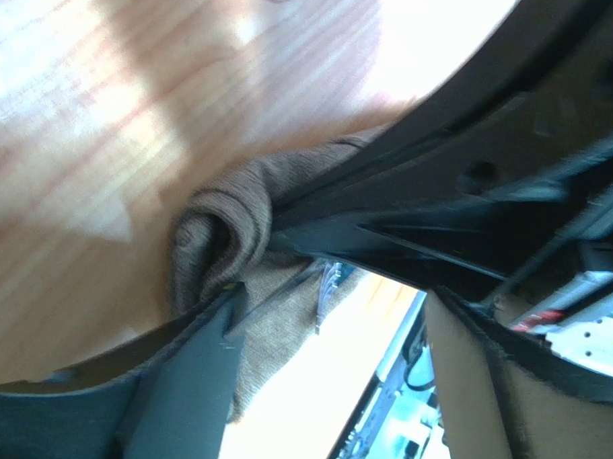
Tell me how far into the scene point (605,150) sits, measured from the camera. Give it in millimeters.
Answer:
Around 73mm.
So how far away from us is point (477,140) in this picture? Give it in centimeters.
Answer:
Roughly 10.0cm from the viewpoint.
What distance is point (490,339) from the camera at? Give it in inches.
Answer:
3.6in, roughly.
